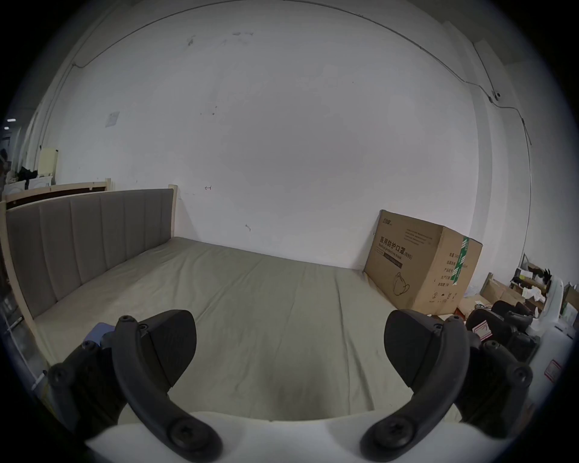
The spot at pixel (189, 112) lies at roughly ninety-two centimetres from the camera.
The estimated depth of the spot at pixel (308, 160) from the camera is one hundred six centimetres.
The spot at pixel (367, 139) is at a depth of one hundred four centimetres.
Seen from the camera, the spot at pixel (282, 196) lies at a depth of one hundred eleven centimetres.
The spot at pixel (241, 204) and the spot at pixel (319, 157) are sixty-one centimetres apart.
